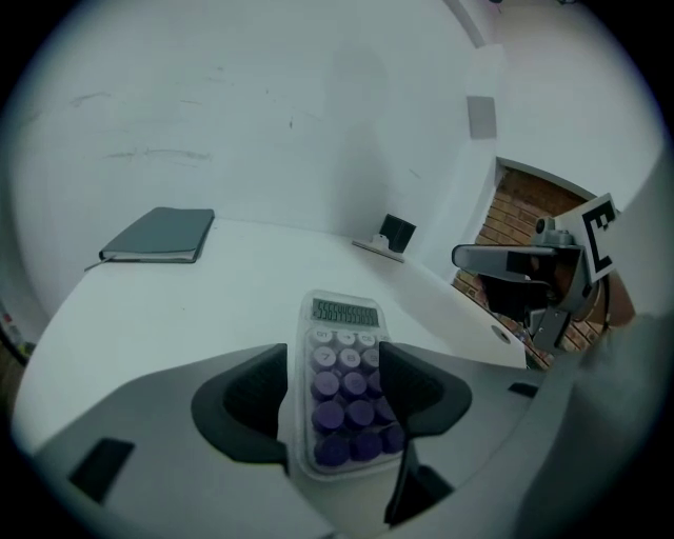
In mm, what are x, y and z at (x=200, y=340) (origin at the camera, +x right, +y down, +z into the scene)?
(-131, 69, 116)

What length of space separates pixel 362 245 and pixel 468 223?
0.68 meters

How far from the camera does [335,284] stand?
0.28m

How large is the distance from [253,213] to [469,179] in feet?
3.42

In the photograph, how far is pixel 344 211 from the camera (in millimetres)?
505

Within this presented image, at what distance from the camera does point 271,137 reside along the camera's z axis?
0.985 feet

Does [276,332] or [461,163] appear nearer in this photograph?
[276,332]

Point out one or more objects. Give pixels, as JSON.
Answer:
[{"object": "calculator", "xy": [342, 378]}]

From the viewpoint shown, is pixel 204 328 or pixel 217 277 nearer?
pixel 204 328

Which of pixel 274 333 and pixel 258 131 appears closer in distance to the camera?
pixel 274 333

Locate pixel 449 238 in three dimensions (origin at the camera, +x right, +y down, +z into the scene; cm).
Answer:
(63.2, -17.4, 79.1)

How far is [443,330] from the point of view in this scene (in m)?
0.27

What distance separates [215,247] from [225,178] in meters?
0.20

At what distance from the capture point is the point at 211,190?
0.30 meters

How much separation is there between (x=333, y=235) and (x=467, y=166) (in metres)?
0.88

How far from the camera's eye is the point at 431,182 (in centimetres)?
62.5

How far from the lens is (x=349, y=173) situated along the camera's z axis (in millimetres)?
441

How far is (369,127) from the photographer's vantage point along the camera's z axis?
384 mm
